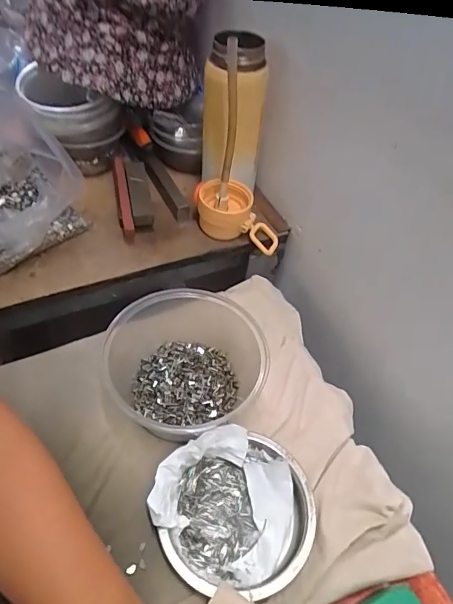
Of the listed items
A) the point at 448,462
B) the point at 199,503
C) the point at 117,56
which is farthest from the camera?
the point at 117,56

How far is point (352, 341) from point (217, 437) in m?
0.231

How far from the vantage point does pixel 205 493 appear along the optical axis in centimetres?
35.9

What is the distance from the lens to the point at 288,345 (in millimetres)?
477

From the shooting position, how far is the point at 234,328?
18.35 inches

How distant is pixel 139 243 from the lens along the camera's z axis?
1.632ft

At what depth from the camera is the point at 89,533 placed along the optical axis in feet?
0.848

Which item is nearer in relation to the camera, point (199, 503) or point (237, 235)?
point (199, 503)

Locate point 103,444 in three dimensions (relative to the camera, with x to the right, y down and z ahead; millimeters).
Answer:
(-111, 128, 374)

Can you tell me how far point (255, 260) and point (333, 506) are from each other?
0.308 m

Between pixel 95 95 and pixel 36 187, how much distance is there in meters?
0.124

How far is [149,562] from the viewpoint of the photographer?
31.6 centimetres

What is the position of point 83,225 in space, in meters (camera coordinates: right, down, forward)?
(-0.169, -0.090, 0.490)

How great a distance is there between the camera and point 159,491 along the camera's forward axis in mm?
326

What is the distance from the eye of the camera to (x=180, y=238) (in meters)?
0.502

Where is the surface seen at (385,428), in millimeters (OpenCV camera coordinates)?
(188, 150, 491)

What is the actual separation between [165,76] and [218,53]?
160mm

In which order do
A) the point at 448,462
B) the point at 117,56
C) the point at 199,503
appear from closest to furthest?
the point at 199,503 < the point at 448,462 < the point at 117,56

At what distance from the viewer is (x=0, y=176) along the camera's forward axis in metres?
0.495

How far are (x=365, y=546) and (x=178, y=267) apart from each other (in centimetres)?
33.7

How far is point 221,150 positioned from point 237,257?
0.130m

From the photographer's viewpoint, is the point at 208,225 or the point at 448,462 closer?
the point at 448,462
